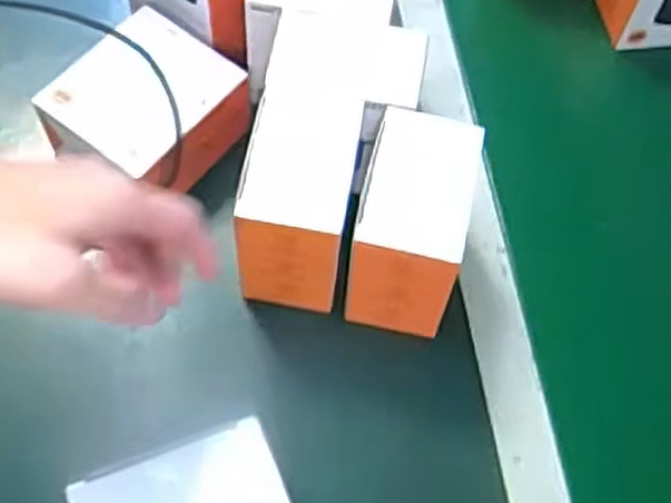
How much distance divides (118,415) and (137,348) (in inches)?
1.78

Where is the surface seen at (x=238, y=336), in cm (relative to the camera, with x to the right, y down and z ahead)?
(-6.6, 5.8, 57.2)

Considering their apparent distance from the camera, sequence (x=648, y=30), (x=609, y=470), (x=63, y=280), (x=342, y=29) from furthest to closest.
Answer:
(x=609, y=470) → (x=648, y=30) → (x=342, y=29) → (x=63, y=280)

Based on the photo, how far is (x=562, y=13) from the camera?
2.426ft

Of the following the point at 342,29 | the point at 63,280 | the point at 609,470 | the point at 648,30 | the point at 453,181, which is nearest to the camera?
the point at 63,280

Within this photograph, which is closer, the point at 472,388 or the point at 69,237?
the point at 69,237

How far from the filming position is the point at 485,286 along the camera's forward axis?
1.890 ft

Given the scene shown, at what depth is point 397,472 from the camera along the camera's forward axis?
54.0 centimetres

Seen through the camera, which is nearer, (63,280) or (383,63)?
(63,280)

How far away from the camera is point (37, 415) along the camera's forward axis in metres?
0.54

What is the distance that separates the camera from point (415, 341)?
570 millimetres

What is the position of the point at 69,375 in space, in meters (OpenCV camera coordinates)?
(-0.174, 0.081, 0.554)

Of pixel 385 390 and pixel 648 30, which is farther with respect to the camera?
pixel 648 30

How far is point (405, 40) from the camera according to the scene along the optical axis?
545 mm

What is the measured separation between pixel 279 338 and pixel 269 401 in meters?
0.04

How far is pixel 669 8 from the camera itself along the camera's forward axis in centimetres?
67.2

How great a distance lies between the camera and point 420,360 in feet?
1.85

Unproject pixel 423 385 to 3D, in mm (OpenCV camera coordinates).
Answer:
(58, 89, 558)

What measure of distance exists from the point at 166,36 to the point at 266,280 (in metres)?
0.19

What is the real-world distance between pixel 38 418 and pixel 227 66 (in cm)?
26.5

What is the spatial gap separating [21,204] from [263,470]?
174 mm

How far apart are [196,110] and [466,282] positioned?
21.7 centimetres

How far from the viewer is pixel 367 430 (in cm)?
55.3
